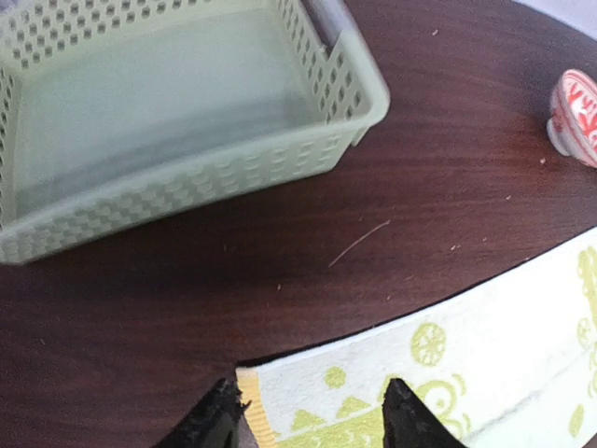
How much approach distance remains between the fingertips and the basket located at (x=147, y=109), in millimeters?
174 mm.
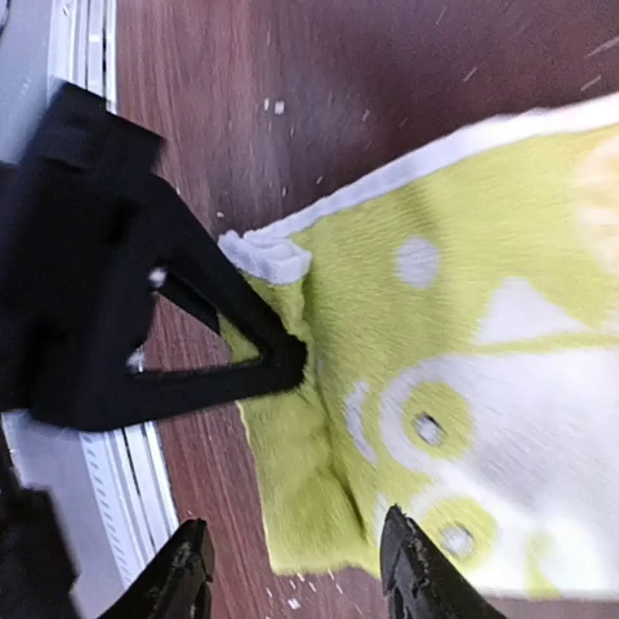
How much approach distance remains between the fingertips and the yellow patterned cloth towel located at (x=488, y=297), in millimeters?
32 mm.
